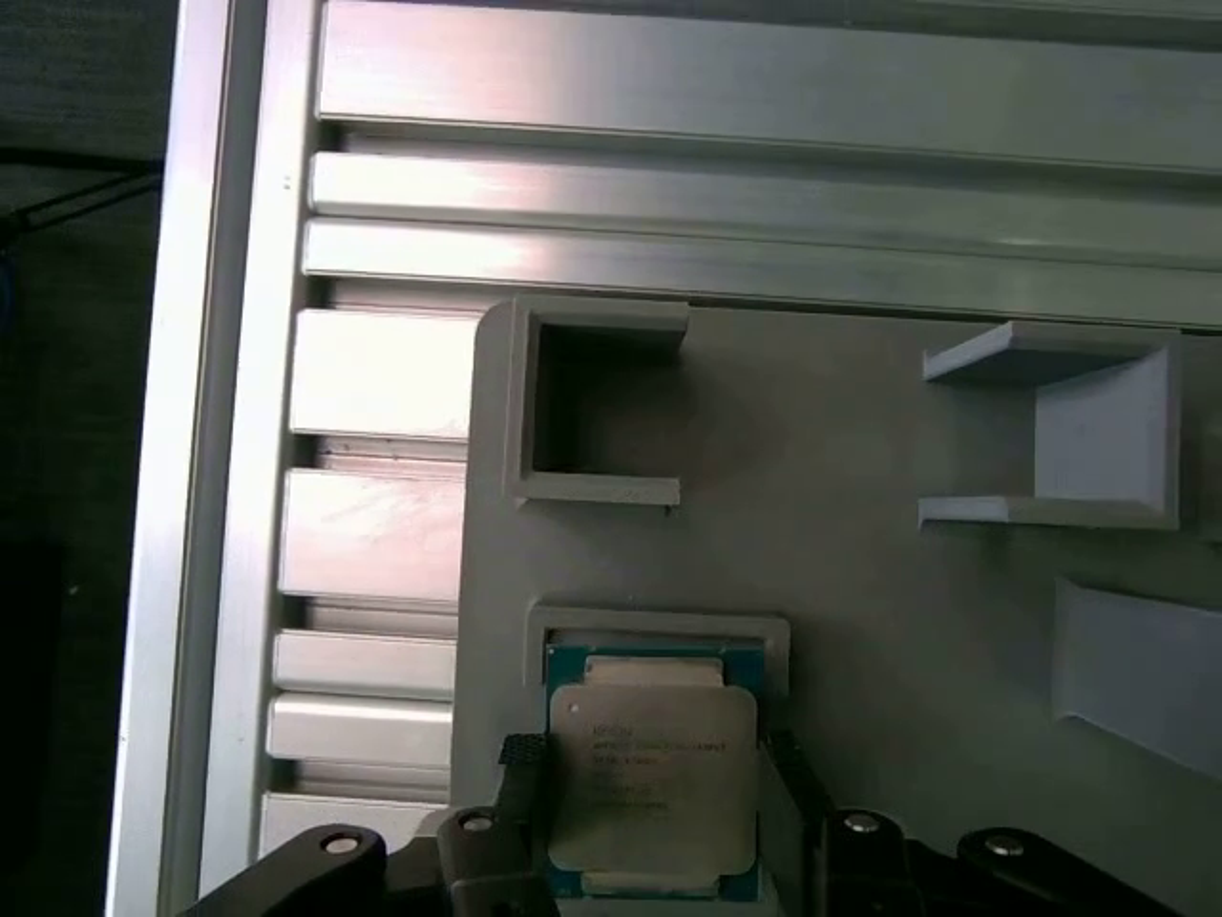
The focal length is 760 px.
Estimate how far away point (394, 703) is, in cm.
18.6
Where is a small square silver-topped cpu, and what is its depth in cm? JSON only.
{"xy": [655, 816], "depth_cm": 15.1}
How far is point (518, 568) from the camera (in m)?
0.179
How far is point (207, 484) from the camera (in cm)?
18.8
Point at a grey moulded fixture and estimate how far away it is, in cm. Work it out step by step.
Position in the image: (1104, 383)
Edge pixels: (1048, 525), (1053, 324)
Apparent span = √((1053 − 1048)² + (525 − 324)²) = 201 px
Real span ≈ 3.8 cm
Depth = focal length × real span / apparent span = 760 × 3.8 / 201 = 14.4 cm
